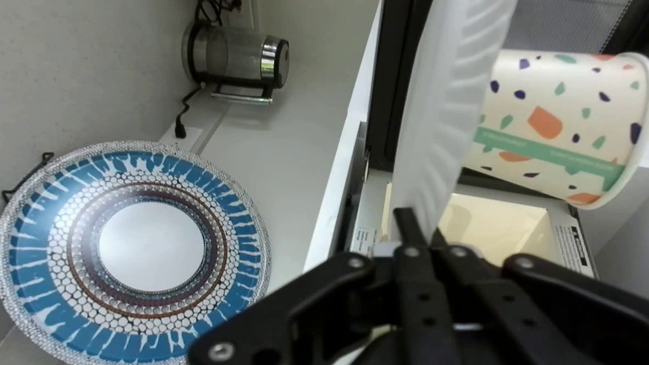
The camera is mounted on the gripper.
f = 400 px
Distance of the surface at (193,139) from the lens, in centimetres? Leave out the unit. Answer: 102.1
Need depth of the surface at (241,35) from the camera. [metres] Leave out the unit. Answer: 1.047
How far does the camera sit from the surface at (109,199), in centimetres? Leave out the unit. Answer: 71.5
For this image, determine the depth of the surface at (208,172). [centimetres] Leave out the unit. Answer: 84.4
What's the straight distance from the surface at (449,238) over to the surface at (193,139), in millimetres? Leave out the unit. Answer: 713
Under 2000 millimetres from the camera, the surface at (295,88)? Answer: Yes
